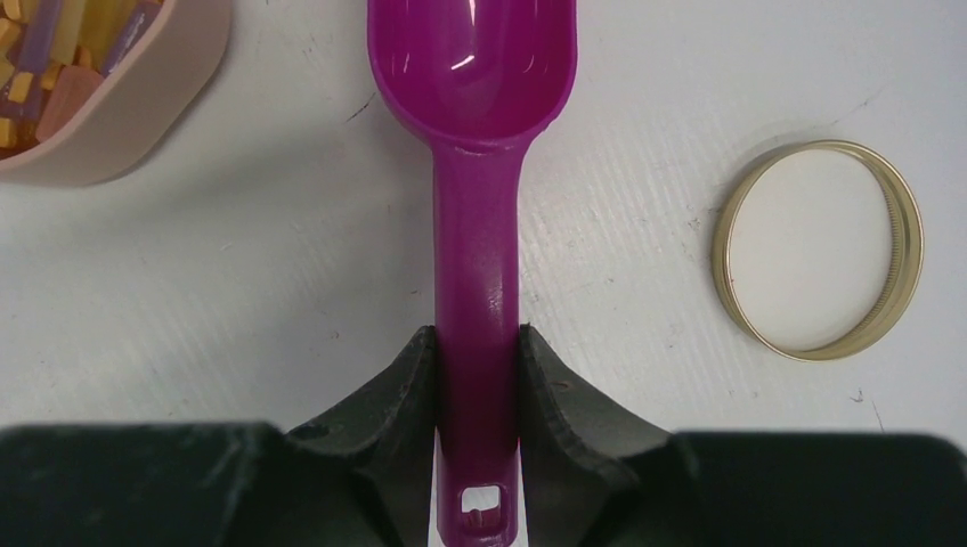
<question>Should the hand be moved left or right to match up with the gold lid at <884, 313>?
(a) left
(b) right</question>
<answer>b</answer>
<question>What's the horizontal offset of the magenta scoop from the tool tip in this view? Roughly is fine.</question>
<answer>left 3 mm</answer>
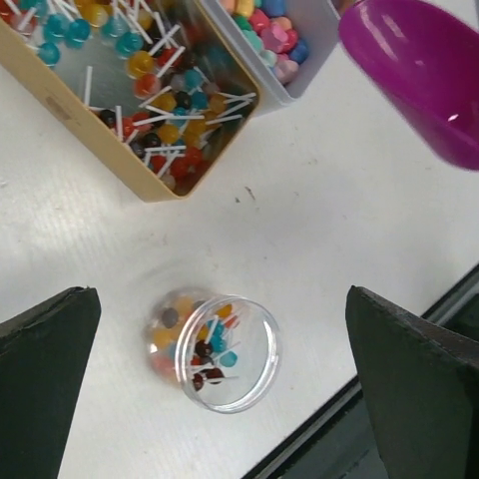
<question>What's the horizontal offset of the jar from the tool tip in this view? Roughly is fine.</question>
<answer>right 4 mm</answer>
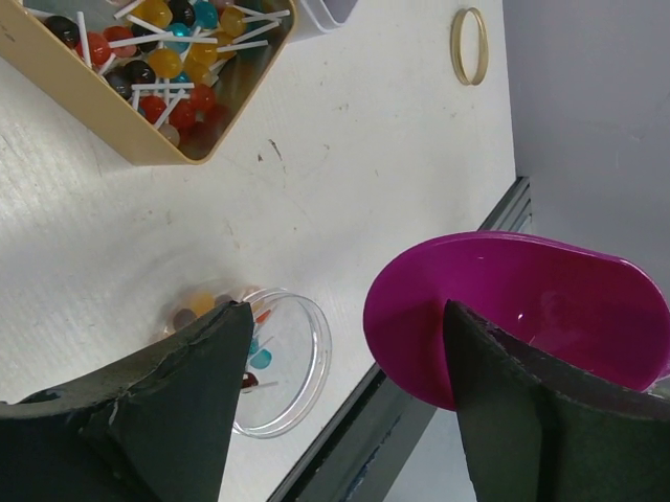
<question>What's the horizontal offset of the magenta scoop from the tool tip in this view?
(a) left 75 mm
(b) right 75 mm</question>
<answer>b</answer>
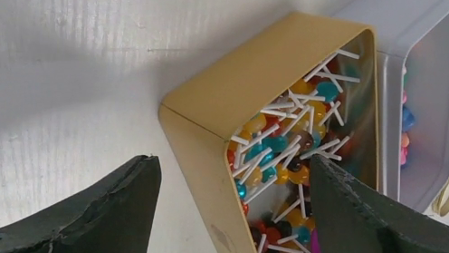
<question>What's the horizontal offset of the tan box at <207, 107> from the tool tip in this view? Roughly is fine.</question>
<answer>left 11 mm</answer>
